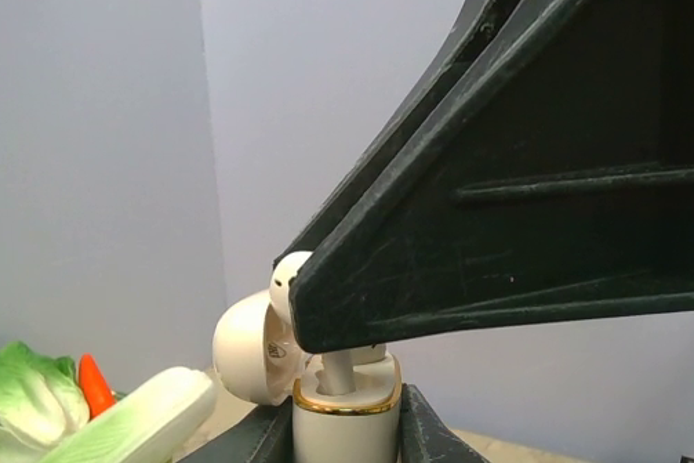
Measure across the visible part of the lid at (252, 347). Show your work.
Physical span ≈ 2.3 cm
Endpoints: (228, 310), (284, 398)
Span in the image = √((284 − 228)² + (398 − 310)²) = 104 px
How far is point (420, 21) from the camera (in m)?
0.667
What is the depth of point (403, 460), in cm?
10.8
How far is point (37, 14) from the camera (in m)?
0.600
